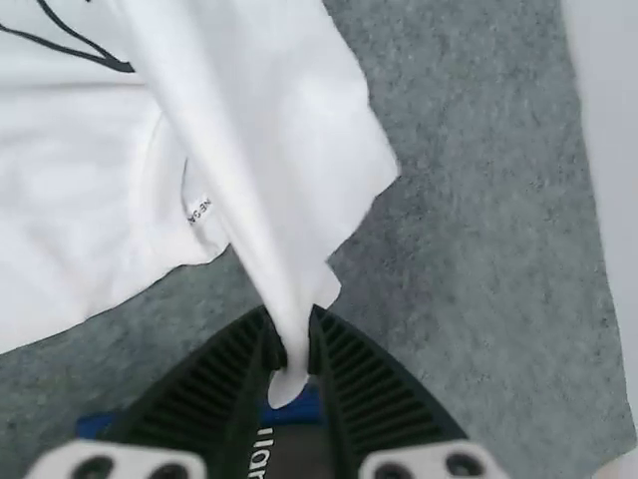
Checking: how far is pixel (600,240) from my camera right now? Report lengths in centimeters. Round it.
38

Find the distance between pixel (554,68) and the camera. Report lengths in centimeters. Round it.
31

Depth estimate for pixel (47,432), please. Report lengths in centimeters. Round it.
23

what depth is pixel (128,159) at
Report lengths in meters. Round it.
0.20

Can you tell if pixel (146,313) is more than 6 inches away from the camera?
Yes

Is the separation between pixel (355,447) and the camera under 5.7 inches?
Yes

